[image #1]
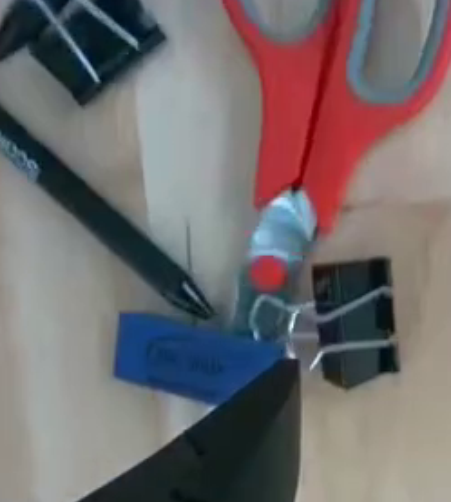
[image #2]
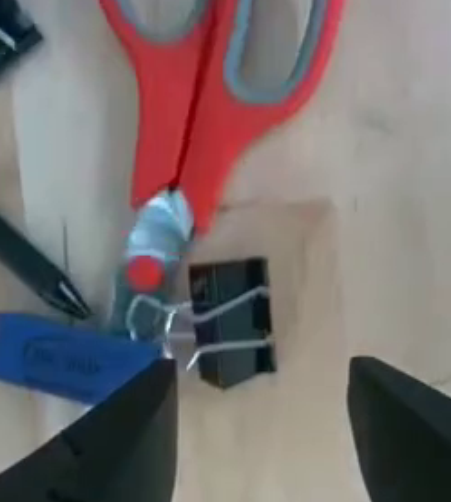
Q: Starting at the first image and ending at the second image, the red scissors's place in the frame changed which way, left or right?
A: left
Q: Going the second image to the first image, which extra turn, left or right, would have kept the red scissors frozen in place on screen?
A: right
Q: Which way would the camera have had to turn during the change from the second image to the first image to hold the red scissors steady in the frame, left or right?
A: right
